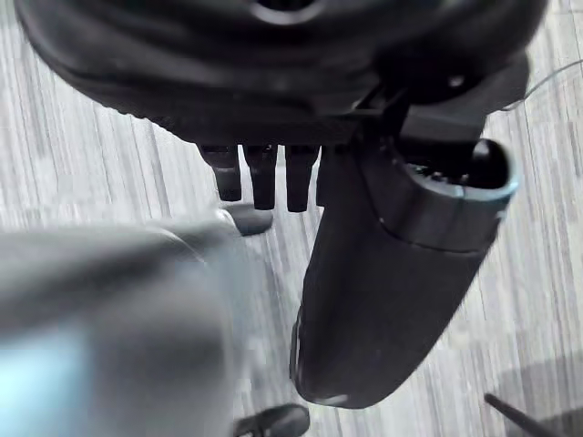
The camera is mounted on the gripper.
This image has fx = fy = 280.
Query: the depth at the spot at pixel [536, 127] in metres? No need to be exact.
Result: 0.66 meters.
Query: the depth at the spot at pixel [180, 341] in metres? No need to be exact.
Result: 0.09 meters.
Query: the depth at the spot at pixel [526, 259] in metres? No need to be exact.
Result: 0.67 meters.
